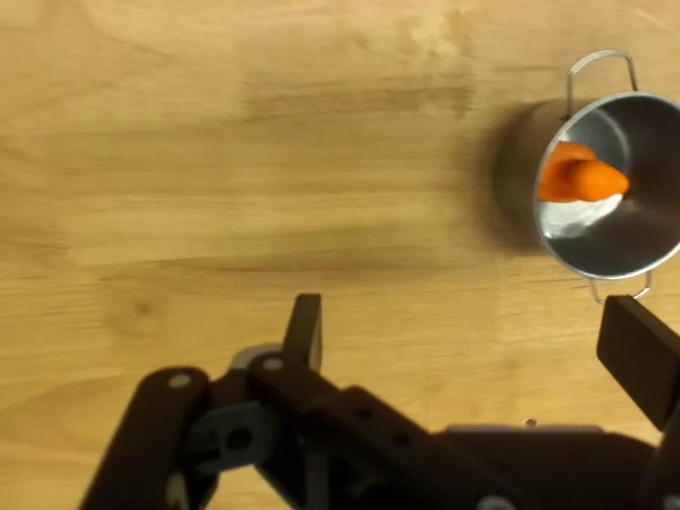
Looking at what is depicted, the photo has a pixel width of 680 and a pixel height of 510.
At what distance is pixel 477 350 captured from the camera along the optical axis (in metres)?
0.364

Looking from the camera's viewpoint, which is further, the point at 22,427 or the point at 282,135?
the point at 22,427

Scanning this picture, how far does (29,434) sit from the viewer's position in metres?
0.359

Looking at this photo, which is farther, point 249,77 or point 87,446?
point 87,446

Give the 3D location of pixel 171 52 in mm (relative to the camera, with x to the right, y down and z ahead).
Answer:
(-93, -113, 293)

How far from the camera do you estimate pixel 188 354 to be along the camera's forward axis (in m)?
0.349

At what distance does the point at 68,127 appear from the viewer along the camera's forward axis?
0.993 ft

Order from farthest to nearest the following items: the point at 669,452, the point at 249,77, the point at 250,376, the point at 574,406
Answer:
the point at 574,406 → the point at 249,77 → the point at 250,376 → the point at 669,452

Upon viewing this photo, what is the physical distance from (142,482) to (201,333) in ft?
0.886

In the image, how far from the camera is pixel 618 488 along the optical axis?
80mm

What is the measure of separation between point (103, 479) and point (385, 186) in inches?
10.27

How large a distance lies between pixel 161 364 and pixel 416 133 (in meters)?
0.224

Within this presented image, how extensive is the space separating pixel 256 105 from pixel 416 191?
4.32 inches

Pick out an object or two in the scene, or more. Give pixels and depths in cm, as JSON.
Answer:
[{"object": "orange duck", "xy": [591, 180], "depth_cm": 26.6}, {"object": "shiny grey metal pot", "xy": [669, 202], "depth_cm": 29.2}]

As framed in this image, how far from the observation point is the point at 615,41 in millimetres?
305

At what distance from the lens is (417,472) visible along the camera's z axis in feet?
0.246

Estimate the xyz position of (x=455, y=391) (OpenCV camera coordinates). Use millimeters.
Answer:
(84, 99, 373)

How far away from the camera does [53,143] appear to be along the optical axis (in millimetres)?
304
